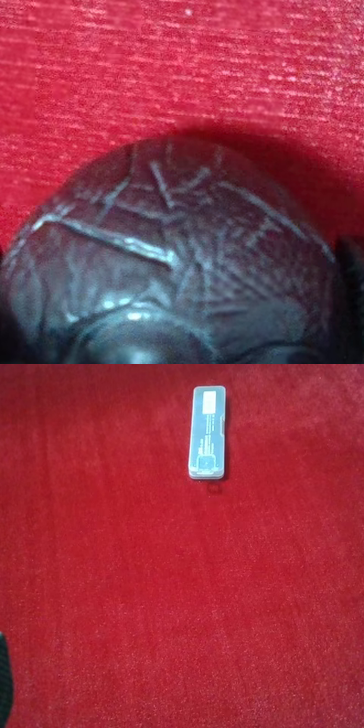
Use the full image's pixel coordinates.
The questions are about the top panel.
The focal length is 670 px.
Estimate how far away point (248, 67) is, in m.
0.12
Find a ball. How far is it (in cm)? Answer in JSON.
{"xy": [169, 272], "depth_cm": 8.2}
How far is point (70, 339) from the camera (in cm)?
8.2
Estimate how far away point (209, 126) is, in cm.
12.8
